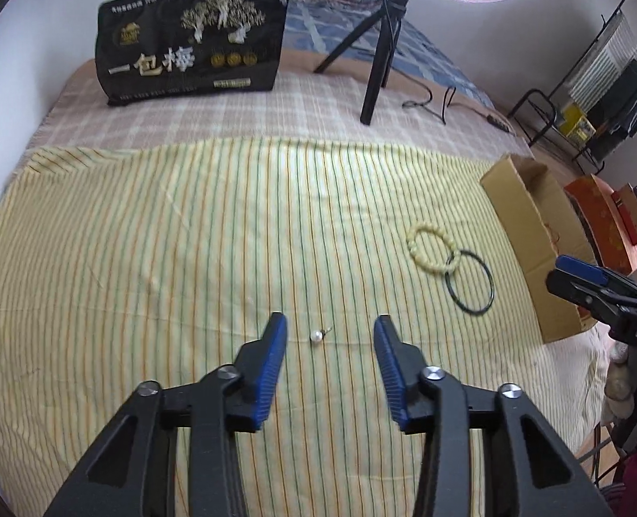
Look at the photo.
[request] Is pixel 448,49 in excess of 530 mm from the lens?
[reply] Yes.
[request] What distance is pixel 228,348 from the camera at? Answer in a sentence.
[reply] Relative to the camera, pixel 228,348 sits at a depth of 172 mm.
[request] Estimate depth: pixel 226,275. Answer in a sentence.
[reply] The depth of pixel 226,275 is 192 mm.
